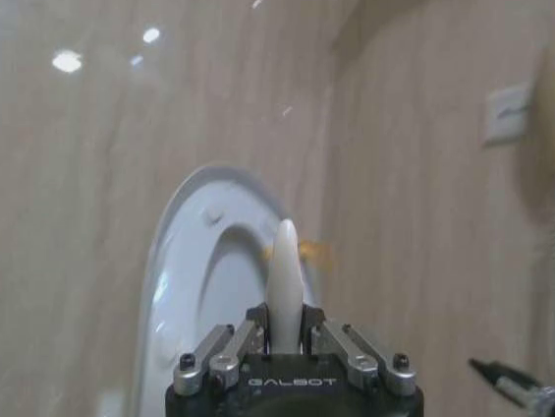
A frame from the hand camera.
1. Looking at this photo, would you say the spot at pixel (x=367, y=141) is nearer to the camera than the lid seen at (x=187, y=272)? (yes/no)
no
